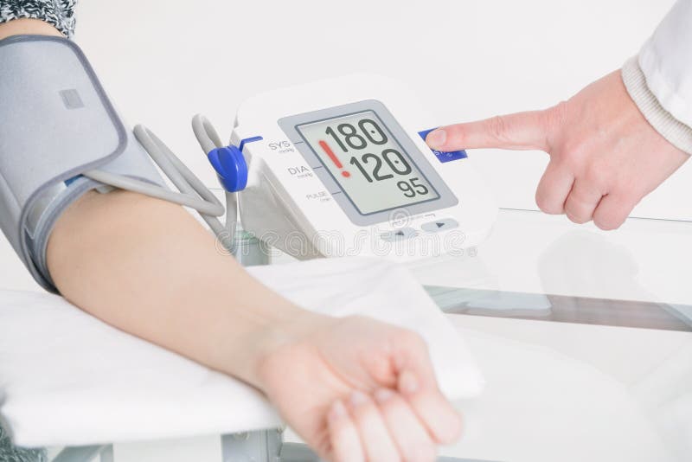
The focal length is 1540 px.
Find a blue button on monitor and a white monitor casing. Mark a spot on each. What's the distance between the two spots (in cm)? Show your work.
Blue button on monitor: pixel (443, 153), depth ≈ 89.9 cm
White monitor casing: pixel (314, 204), depth ≈ 84.8 cm
Gap in the image plane ≈ 8.0 cm
Depth gap = 89.9 - 84.8 = 5.1 cm
Straight-line distance = sqrt(gap in the image plane^2 + depth gap^2) = sqrt(8.0^2 + 5.1^2) = 9.5 cm
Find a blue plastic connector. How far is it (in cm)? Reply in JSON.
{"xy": [231, 165], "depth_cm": 85.8}
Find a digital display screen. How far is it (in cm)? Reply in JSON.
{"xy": [367, 163], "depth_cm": 88.4}
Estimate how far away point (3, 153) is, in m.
0.815
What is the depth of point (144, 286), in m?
0.774
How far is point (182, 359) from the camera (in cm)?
73.2
